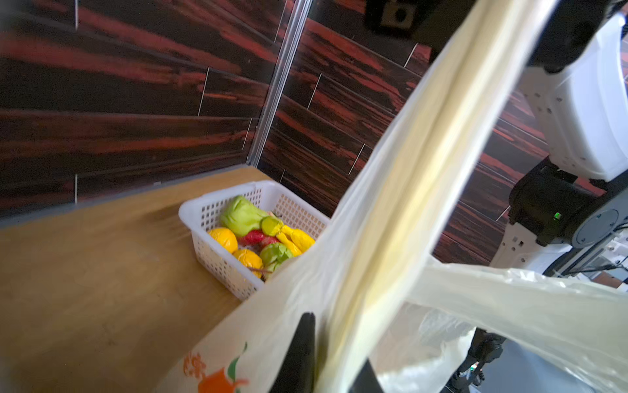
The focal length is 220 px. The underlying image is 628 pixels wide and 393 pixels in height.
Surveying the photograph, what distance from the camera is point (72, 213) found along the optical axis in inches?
14.74

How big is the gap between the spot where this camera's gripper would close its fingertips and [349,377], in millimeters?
30

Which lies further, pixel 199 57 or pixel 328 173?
pixel 328 173

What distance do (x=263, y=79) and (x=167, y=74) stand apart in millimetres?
314

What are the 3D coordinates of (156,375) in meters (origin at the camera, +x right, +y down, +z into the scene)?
(-0.203, 0.198, 0.266)

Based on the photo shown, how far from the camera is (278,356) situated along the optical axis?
15.0 centimetres

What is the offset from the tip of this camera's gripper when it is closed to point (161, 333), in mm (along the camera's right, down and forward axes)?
(-221, 119, 205)

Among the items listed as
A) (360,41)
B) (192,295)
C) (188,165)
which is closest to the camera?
(192,295)

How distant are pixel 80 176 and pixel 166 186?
16.2cm

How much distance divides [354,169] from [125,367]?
655mm

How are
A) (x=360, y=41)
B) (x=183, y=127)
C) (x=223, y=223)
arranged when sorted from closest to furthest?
(x=223, y=223) < (x=183, y=127) < (x=360, y=41)

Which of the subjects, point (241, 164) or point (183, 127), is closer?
point (183, 127)

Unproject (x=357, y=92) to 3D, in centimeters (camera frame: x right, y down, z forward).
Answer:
(10.3, -31.1, 68.3)

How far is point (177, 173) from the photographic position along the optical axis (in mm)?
582

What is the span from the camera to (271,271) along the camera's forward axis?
38.8 cm

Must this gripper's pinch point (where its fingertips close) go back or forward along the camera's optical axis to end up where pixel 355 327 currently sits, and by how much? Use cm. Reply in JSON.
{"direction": "back", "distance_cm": 2.1}

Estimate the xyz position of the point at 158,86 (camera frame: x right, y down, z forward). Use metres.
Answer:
(-0.322, -0.205, 0.426)

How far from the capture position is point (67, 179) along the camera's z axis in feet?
1.24

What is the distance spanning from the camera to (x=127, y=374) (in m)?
0.26

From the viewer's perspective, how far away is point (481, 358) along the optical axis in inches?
16.73

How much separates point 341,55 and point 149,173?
60.1 centimetres

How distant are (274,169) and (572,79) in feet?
2.54

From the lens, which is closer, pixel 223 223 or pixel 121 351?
pixel 121 351

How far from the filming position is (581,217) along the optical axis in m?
0.28

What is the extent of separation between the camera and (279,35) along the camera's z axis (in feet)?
2.16

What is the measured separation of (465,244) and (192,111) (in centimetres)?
84.6

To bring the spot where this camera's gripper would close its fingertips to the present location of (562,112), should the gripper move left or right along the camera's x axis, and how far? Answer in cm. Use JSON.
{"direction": "right", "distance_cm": 24.8}
